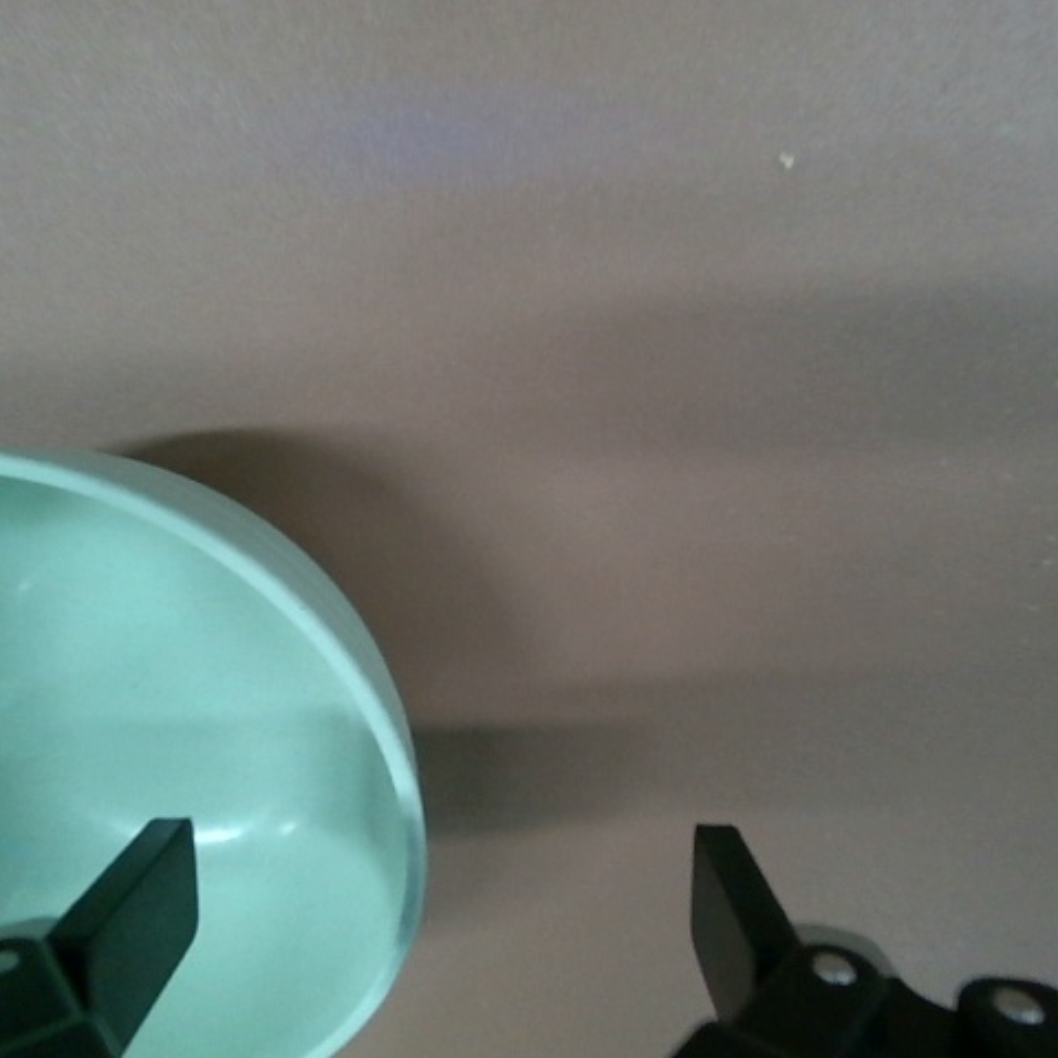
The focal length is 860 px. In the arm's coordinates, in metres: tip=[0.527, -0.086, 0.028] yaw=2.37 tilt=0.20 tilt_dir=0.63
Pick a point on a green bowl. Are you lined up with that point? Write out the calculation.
Green bowl: pixel (58, 649)
Spot straight below the gripper: (463, 749)
Offset right in the image ≈ -0.086 m
Offset up in the image ≈ 0.028 m
Image right, in the arm's axes = (cos(yaw), sin(yaw)) = (cos(2.37), sin(2.37)) = (-0.717, 0.697)
Image up, in the arm's axes = (-sin(yaw), cos(yaw)) = (-0.697, -0.717)
Move = offset right * image right + offset up * image up = -0.086 * (-0.717, 0.697) + 0.028 * (-0.697, -0.717) = (0.042, -0.080) m
Target = tip + move = (0.527, -0.086) + (0.042, -0.080) = (0.569, -0.166) m
Distance to move = sqrt(0.042^2 + (-0.080)^2) = 0.090 m
Lined up (within 0.02 m)? 0.090 >= 0.02, so no
